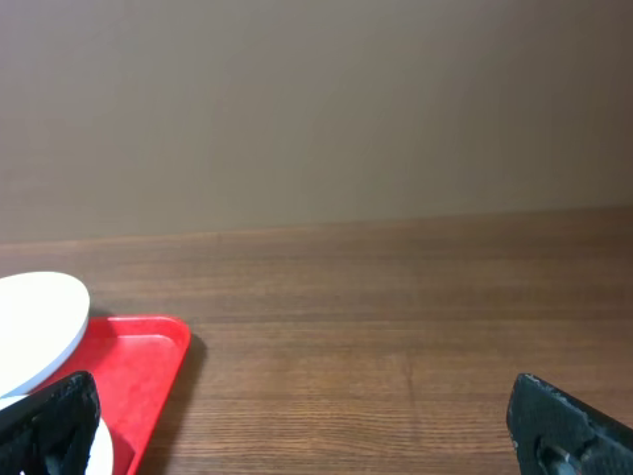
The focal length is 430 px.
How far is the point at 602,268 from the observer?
467 millimetres

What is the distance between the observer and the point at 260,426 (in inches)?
12.17

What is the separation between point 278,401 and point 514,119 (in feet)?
1.502

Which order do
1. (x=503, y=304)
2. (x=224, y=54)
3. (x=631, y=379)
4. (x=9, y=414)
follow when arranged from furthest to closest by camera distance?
(x=224, y=54) → (x=503, y=304) → (x=631, y=379) → (x=9, y=414)

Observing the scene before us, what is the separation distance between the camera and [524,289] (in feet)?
1.448

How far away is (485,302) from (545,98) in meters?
0.293

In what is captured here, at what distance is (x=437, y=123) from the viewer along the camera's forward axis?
56.0cm

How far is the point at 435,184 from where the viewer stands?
1.956ft

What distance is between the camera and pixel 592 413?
2.90 inches

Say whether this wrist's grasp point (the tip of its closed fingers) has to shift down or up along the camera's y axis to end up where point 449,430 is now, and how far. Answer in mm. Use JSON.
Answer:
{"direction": "down", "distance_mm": 99}

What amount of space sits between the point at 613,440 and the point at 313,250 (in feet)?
1.593

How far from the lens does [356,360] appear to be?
365 mm

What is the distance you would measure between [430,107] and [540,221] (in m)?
0.212

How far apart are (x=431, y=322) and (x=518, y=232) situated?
0.743ft

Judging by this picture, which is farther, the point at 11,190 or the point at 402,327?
the point at 11,190

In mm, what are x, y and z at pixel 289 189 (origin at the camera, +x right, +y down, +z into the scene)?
(-38, -68, 603)

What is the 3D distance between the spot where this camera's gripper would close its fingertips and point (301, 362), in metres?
0.282

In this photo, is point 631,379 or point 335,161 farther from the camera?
point 335,161

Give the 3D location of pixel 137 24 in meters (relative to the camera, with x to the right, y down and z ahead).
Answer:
(-0.217, -0.259, 0.509)

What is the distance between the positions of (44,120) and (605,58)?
0.723 meters

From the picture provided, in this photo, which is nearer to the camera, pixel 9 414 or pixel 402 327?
pixel 9 414

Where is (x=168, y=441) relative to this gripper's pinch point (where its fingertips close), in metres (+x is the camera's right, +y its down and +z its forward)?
(-0.103, 0.111, 0.207)

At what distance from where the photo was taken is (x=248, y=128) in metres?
0.566

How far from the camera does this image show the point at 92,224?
24.92 inches

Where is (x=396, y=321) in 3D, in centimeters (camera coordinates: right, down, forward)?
(7.6, 8.0, 41.0)

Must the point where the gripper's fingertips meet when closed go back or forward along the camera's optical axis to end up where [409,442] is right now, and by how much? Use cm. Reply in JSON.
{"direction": "forward", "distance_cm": 19.6}

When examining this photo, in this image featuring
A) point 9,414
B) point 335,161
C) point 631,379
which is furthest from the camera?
point 335,161
